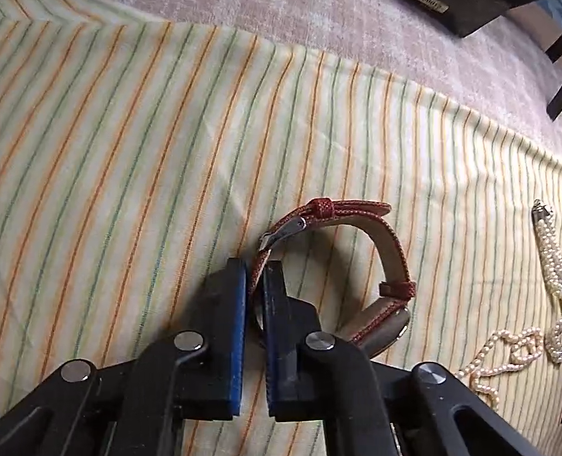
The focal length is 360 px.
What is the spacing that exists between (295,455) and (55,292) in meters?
0.105

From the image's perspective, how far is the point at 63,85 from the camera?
11.4cm

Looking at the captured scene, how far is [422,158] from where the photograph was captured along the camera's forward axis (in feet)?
0.554

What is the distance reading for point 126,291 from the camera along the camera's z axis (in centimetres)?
11.1

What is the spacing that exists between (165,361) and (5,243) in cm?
7.6

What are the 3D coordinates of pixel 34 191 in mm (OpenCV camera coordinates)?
(-85, -10, 104)

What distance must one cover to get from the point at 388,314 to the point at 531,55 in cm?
32.8

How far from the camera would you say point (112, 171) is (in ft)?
0.382

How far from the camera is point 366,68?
0.170 m

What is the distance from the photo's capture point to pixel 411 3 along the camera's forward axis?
0.206m

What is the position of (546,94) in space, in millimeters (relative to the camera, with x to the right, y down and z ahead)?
(257, -114, 258)

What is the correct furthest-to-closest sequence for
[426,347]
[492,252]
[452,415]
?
[492,252], [426,347], [452,415]

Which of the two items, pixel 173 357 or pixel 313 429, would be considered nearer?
pixel 173 357

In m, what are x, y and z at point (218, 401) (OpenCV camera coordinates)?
(-0.012, 0.037, 0.068)

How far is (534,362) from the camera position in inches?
6.84

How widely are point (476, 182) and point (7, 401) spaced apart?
23.8cm

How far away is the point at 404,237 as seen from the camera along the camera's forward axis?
0.155 metres

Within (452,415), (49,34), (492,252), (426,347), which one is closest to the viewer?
(452,415)

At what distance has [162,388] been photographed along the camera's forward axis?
0.214ft

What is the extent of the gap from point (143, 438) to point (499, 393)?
0.623ft

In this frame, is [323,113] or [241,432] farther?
[323,113]

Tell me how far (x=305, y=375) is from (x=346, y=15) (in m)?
0.186

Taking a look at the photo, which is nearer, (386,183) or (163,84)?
(163,84)
